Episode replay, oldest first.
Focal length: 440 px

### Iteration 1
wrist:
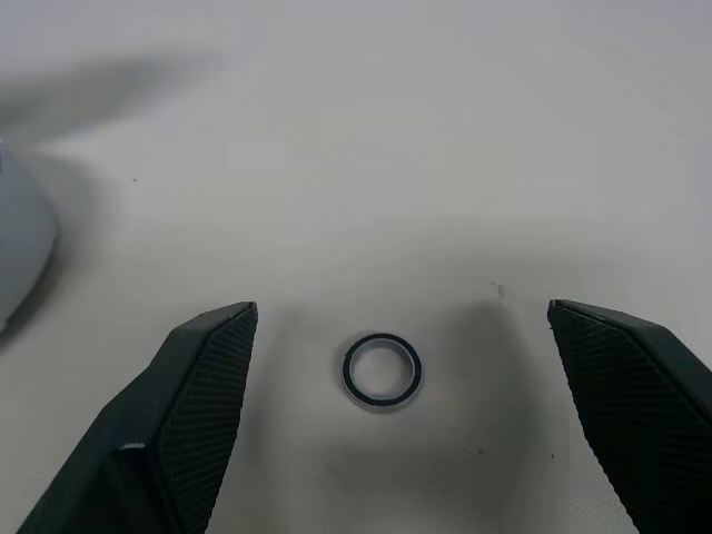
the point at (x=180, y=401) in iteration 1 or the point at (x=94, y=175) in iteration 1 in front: the point at (x=180, y=401) in iteration 1

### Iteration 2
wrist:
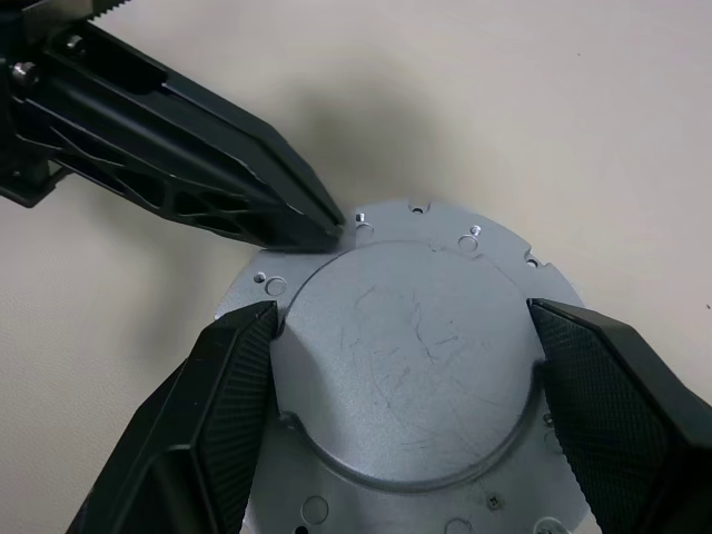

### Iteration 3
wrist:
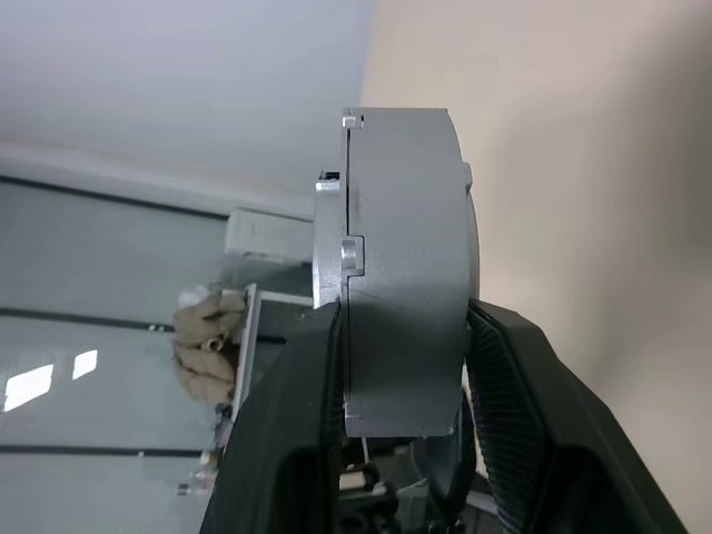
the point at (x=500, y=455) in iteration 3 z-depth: 0.076 meters
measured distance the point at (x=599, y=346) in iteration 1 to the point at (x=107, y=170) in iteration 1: 0.158 meters
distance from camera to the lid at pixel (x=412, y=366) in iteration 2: 0.090 meters
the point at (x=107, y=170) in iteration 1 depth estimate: 0.153 meters
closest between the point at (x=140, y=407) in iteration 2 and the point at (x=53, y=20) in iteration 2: the point at (x=140, y=407) in iteration 2
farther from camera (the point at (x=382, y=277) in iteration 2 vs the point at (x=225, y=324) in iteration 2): the point at (x=382, y=277) in iteration 2
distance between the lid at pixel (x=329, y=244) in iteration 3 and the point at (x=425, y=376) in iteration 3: 0.036 meters
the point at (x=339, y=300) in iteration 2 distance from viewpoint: 0.099 meters
